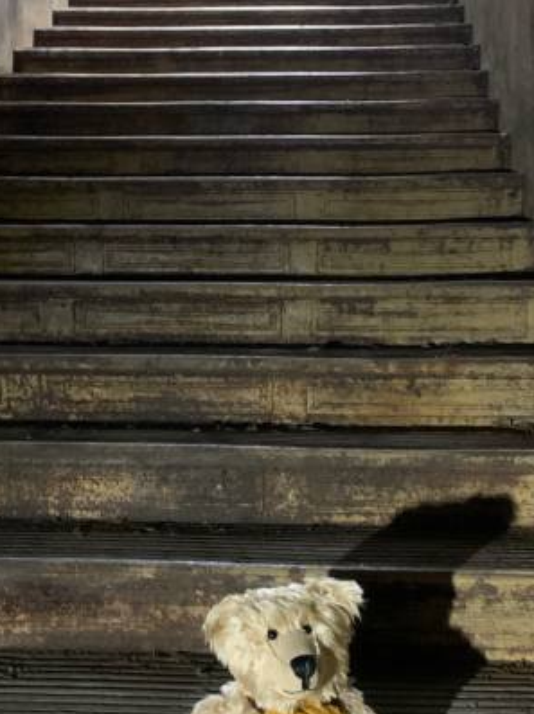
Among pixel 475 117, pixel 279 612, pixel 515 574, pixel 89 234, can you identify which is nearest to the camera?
pixel 279 612

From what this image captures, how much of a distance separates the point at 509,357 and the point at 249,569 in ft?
3.32

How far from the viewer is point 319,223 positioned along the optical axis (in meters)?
3.58

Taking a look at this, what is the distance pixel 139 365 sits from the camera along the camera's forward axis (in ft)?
9.16

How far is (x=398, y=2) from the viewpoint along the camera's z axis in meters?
5.55

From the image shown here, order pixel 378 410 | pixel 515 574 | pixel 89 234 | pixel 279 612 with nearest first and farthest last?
pixel 279 612 < pixel 515 574 < pixel 378 410 < pixel 89 234

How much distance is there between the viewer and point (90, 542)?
2336 millimetres

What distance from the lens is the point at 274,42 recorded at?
16.8 feet

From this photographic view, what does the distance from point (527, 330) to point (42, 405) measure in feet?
4.47

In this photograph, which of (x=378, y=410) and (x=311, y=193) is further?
(x=311, y=193)

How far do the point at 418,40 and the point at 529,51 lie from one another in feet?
5.01

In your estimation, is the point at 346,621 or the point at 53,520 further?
the point at 53,520

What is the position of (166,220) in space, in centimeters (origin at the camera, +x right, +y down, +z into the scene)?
(-34, -46, 361)

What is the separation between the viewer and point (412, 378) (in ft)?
9.00

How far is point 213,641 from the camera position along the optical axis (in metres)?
1.67

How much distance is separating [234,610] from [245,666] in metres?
0.09

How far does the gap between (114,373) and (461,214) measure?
1418 millimetres

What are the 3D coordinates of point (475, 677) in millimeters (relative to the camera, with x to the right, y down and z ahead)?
(408, 627, 2084)

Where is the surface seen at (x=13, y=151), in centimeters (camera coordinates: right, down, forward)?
(-95, -77, 402)

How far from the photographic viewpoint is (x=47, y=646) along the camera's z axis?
86.6 inches

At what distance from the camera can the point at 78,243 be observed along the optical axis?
3338 mm

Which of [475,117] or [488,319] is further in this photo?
[475,117]

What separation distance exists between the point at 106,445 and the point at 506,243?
4.83 feet
